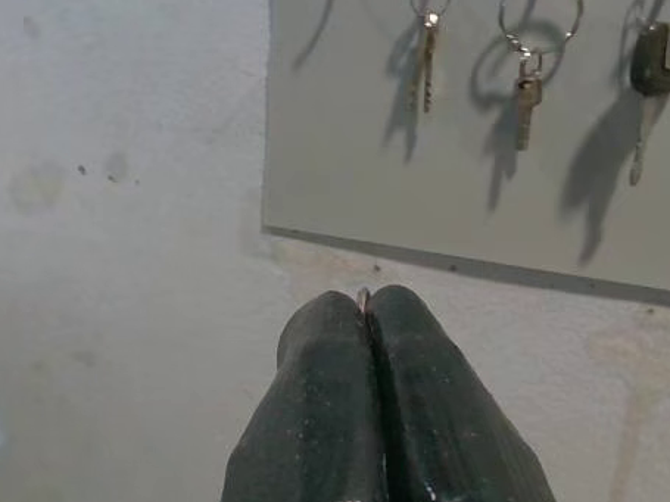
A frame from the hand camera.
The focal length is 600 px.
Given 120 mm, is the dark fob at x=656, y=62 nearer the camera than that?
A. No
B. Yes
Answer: A
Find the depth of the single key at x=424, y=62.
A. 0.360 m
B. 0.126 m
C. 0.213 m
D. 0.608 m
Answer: A
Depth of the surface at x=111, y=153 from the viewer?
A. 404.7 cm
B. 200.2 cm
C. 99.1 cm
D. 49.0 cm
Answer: D
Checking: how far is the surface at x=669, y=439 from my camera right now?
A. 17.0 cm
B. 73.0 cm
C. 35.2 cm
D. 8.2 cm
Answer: C
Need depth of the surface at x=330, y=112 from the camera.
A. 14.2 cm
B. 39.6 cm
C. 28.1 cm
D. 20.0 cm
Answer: B
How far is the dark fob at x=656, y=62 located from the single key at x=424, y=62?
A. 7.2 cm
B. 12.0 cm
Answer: B
